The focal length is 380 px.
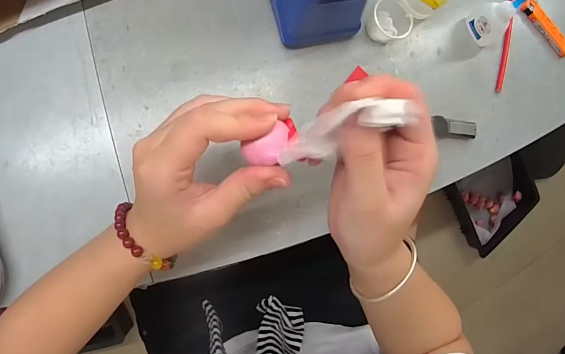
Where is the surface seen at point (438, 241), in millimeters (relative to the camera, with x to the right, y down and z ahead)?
(502, 213, 1142)

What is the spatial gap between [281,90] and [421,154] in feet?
0.50

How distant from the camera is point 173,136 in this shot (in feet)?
0.62

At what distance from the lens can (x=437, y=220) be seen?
112.8cm

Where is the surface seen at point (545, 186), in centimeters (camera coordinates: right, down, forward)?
(92.2, 6.9, 109.6)

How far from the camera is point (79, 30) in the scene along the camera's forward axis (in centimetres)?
29.5

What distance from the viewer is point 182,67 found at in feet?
1.01

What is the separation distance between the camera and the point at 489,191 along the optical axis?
3.770 ft

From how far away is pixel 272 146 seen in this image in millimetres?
206

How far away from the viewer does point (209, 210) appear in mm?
215

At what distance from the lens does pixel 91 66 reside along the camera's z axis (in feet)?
0.97

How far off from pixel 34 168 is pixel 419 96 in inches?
12.08

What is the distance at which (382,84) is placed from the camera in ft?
0.62

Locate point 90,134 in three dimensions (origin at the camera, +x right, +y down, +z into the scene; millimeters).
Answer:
(-162, -34, 295)
